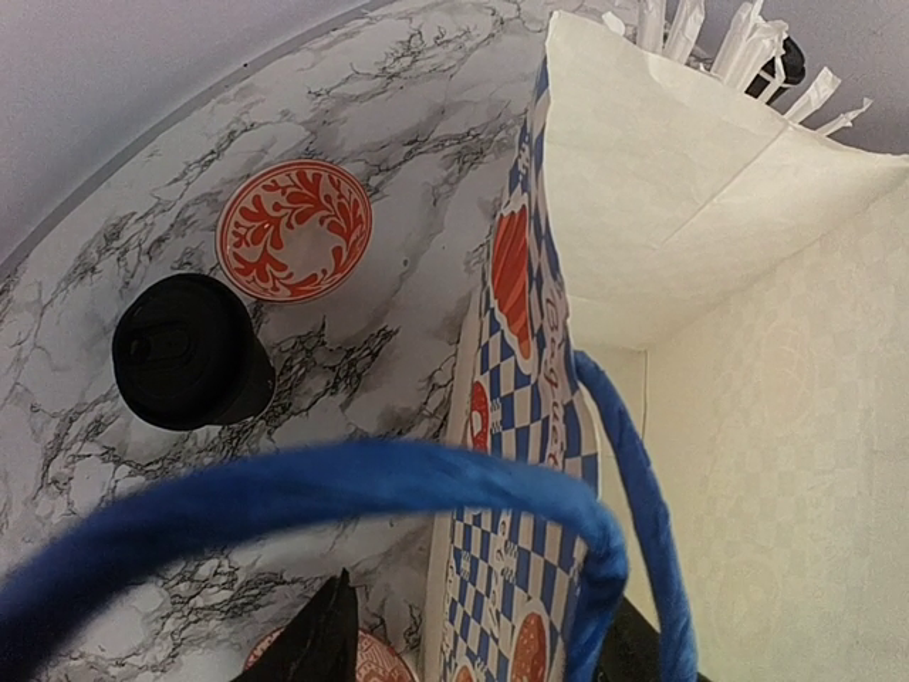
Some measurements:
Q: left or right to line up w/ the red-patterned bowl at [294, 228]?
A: For the red-patterned bowl at [294, 228], it's left.
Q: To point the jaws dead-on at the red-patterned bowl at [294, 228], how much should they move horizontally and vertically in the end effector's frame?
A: It's 13.6 cm to the left and 2.7 cm up.
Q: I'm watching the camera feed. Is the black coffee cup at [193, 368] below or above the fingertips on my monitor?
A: The black coffee cup at [193, 368] appears above the fingertips in the image.
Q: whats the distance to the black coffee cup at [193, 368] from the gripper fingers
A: About 19.7 cm.
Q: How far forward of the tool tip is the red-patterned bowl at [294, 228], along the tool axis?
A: That'd be 30.3 cm.
